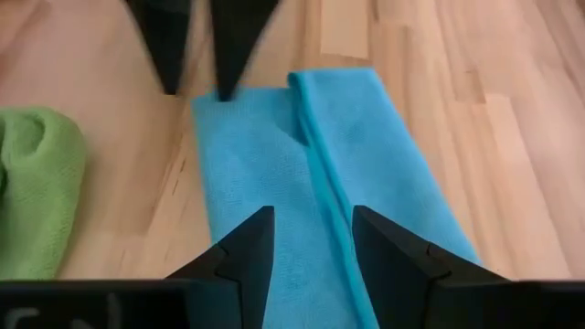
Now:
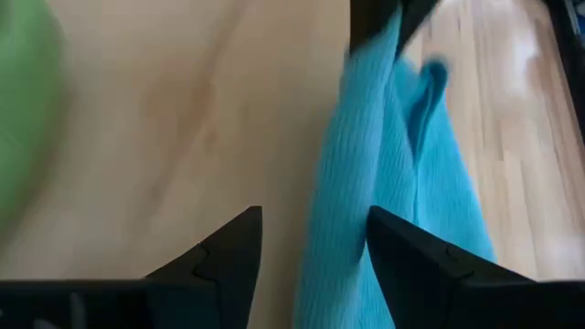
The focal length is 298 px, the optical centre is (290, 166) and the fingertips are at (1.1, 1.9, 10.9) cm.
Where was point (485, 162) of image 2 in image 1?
[458, 108]
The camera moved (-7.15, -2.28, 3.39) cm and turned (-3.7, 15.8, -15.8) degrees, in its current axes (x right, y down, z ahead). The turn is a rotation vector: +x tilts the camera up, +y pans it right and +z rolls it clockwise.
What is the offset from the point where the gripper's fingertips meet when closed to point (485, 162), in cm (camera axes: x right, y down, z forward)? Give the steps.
In image 1: (458, 108)
Lens distortion: small
With the camera's turn undone = (458, 108) rotated by (3.7, -15.8, 15.8) degrees = (375, 128)
Parallax in x = 375 - 485 = -110 px
Pixels from centre = 375 - 290 = 85 px
Depth = (focal length * move right - pixels from centre * move ahead) / parallax = (298 * (-7.15) - 85 * 3.39) / (-110) = (-2130.7 - 288.15) / (-110) = -2418.85 / (-110) = 22.0 cm
Right of the camera: about 14.6 cm
Down from the camera: about -0.4 cm
From the fingertips = (right, down, depth) - fingertips = (14.6, -0.4, 22.0) - (1.1, 1.9, 10.9) = (13.5, -2.3, 11.1) cm
Between the fingers? no
